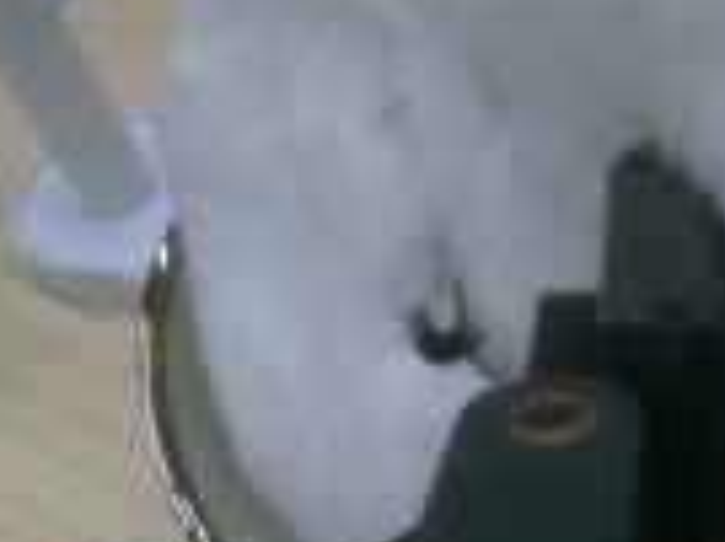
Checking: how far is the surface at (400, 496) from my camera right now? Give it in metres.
0.120 m

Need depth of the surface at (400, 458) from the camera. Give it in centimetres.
12.1 cm

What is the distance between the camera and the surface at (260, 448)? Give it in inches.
5.8 in

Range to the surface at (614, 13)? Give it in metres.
0.094 m

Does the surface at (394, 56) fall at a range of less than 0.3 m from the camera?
yes

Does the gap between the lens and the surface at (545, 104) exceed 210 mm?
no

